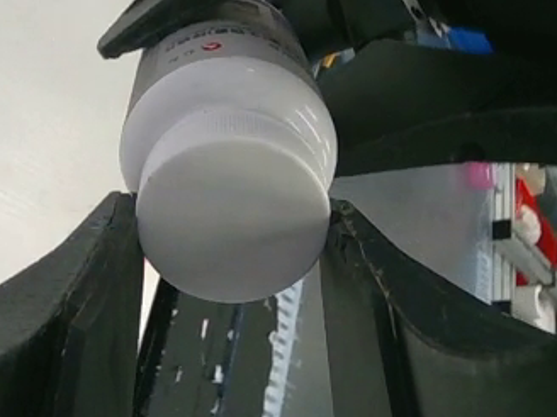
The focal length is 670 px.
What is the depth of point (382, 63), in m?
0.21
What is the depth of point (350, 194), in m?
0.65
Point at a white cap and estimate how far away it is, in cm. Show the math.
Position in the image: (231, 199)
Edge pixels: (233, 109), (233, 300)
Size in the image = 300 - 109 = 191 px
Physical size ~ 4.0 cm
Depth = focal length * physical size / size in the image = 670 * 4.0 / 191 = 14.0 cm
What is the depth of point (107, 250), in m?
0.10
